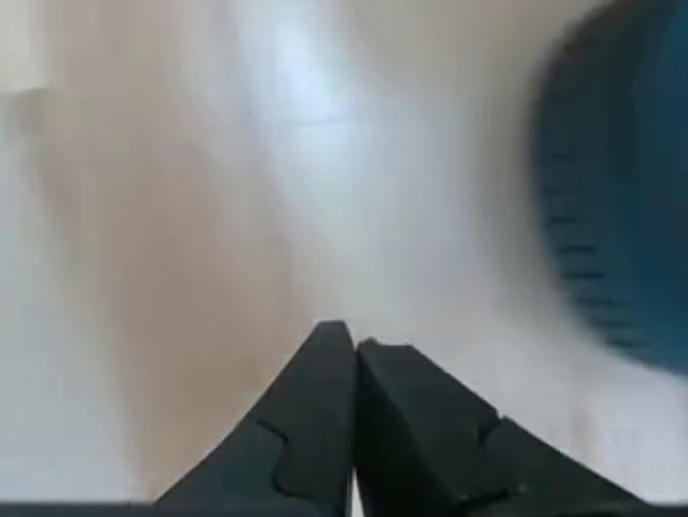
<question>Depth of the point at (195,250) from the viewer?
A: 139 mm
B: 293 mm
C: 621 mm
D: 66 mm</question>
<answer>A</answer>
<question>Depth of the point at (373,360) from the viewer?
A: 91 mm
B: 136 mm</question>
<answer>A</answer>
<question>Depth of the point at (133,474) from the viewer?
A: 85 mm
B: 366 mm
C: 225 mm
D: 139 mm</question>
<answer>D</answer>
<question>Depth of the point at (403,474) from the viewer?
A: 38 mm
B: 75 mm
C: 27 mm
D: 53 mm</question>
<answer>B</answer>
